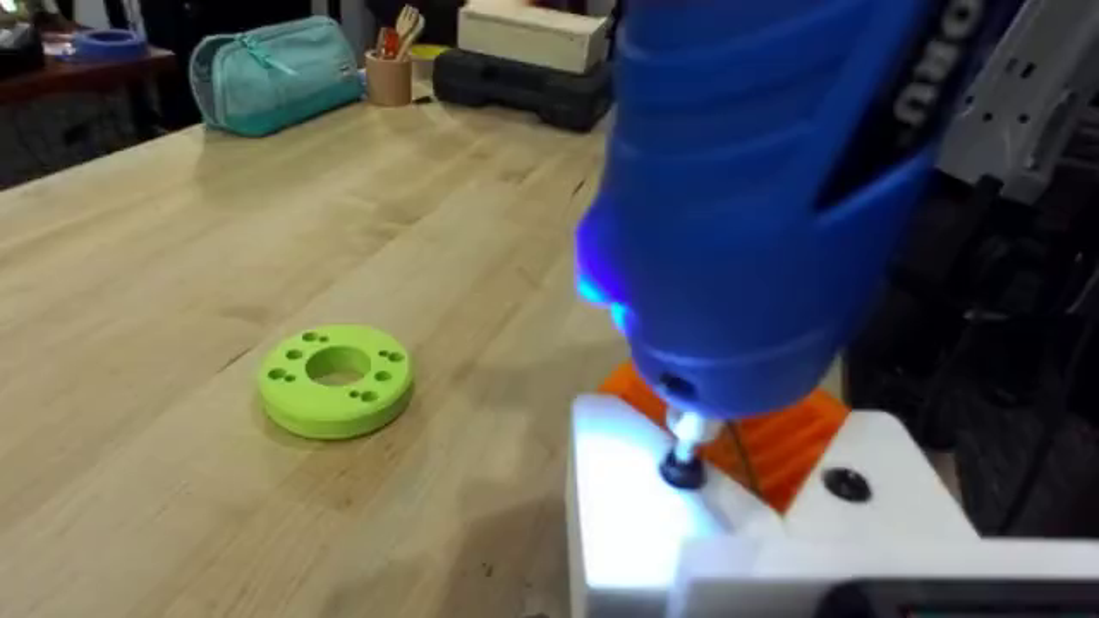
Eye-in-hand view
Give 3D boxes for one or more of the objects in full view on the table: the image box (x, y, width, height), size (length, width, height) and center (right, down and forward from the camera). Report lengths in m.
1. green plastic ring: [258, 324, 154, 115]; [0.086, 0.080, 0.021]; [-0.130, 0.047, 0.383] m

